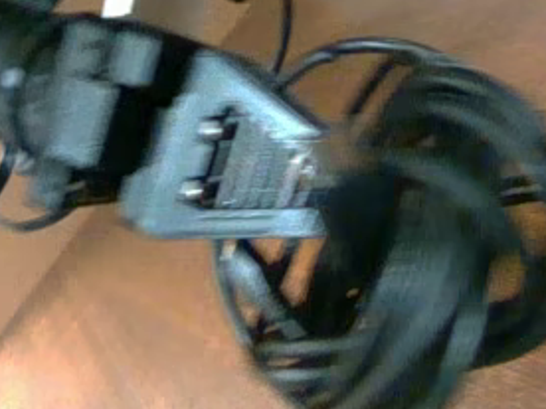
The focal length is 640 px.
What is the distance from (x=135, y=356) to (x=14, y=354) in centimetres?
32.8

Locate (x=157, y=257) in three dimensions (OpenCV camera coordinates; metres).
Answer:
(-0.117, 0.053, 0.654)

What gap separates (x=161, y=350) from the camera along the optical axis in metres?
0.522

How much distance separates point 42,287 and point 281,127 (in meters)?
0.778

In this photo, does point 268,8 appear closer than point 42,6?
No

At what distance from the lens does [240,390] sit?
0.412 metres

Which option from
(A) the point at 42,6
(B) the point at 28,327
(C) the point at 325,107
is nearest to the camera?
(A) the point at 42,6

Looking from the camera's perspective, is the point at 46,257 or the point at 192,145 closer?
the point at 192,145

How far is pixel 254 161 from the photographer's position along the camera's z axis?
205mm

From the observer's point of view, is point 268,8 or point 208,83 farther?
point 268,8

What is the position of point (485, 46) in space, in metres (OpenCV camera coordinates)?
(0.149, -0.111, 0.445)

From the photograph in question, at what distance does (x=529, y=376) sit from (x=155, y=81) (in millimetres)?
192

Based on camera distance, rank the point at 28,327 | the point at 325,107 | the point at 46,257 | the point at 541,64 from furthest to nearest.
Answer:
the point at 46,257
the point at 28,327
the point at 325,107
the point at 541,64

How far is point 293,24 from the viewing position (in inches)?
31.55

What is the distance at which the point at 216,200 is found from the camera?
0.210 meters

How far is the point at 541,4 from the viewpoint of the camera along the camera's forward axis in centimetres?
42.4

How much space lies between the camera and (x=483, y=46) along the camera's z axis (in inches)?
17.61

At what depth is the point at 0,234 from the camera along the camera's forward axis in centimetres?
89.9

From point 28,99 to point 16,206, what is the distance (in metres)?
0.737

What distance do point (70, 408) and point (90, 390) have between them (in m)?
0.031

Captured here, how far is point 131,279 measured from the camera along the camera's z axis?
66.6 centimetres

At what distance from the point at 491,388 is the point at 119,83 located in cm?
19.9

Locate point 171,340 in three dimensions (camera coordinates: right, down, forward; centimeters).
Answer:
(-8.1, 10.8, 52.0)
